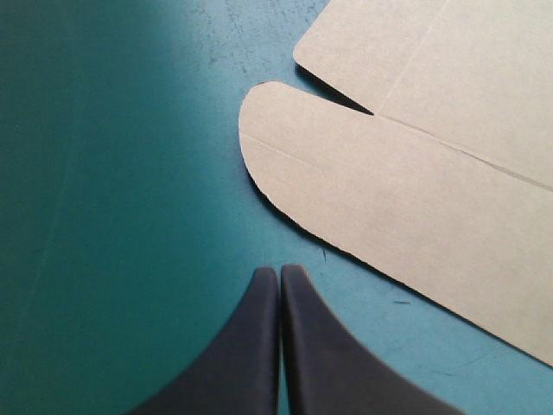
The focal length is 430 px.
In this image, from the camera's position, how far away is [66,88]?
384 mm

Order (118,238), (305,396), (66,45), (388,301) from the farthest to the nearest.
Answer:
(66,45)
(118,238)
(388,301)
(305,396)

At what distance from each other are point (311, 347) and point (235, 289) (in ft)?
0.618

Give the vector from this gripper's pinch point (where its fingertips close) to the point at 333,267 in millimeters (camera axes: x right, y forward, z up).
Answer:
(36, 140, -18)

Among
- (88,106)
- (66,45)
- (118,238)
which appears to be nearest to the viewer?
(118,238)

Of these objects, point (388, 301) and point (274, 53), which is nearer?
point (388, 301)

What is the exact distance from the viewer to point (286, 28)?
396 millimetres

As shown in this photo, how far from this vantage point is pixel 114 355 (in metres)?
0.247

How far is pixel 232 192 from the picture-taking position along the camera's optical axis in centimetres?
30.0

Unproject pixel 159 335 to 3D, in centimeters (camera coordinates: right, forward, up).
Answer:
(-6.6, 25.0, -8.7)

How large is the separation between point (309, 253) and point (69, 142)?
0.217 metres

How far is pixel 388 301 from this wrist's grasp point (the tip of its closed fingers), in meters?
0.145

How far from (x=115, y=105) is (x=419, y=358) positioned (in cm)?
29.8

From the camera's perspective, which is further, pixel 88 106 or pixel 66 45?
pixel 66 45

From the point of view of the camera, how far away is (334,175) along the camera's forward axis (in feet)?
0.975

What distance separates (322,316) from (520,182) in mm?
242

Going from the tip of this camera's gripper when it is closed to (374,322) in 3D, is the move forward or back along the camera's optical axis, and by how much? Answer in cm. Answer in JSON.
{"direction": "forward", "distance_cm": 12.0}

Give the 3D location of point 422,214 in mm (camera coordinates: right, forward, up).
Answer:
(96, 273, -18)

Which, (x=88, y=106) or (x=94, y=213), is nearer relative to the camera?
(x=94, y=213)

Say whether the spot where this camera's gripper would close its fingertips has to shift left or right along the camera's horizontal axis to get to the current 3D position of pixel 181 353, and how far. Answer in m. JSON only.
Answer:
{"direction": "left", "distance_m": 0.053}

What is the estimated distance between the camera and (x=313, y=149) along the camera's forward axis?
312 millimetres

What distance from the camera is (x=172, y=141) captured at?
33.4 cm

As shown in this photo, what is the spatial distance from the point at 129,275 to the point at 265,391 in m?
0.230

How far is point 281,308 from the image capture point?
0.098 metres

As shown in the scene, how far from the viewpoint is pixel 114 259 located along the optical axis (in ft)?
0.922

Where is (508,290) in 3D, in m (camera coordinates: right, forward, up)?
(0.131, 0.240, -0.058)

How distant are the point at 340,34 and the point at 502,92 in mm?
142
